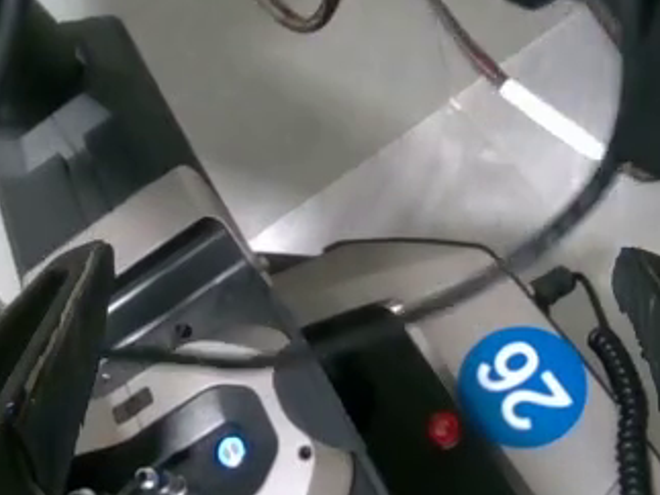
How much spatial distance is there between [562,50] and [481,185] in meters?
0.202

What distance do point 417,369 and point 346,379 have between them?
68 millimetres

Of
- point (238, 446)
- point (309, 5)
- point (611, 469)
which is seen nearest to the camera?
point (238, 446)

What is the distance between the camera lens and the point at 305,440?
35.8 cm

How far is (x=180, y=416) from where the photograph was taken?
0.386 m

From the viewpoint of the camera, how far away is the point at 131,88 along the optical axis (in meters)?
0.510

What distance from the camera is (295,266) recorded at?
728 mm

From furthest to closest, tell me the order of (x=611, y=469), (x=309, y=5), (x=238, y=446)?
(x=309, y=5), (x=611, y=469), (x=238, y=446)

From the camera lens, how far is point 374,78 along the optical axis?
2.819 feet

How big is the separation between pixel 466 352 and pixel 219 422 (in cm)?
28.9

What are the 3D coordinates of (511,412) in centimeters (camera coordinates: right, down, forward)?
(15.5, 14.1, 56.4)

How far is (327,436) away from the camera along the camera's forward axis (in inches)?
14.30

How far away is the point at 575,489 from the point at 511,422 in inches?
2.79

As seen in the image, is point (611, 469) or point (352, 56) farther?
point (352, 56)

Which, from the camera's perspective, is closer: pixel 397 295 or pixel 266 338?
pixel 266 338

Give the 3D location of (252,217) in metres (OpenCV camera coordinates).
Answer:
(-0.107, -0.040, 0.935)

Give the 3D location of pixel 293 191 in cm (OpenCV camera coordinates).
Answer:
(-4.9, -7.5, 92.3)

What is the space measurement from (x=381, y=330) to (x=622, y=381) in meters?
0.214

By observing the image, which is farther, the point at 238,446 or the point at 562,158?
the point at 562,158

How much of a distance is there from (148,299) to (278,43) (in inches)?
18.44

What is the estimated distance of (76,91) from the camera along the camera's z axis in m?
0.500

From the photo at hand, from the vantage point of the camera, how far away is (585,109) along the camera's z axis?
84.6 cm

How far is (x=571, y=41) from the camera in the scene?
2.814 feet
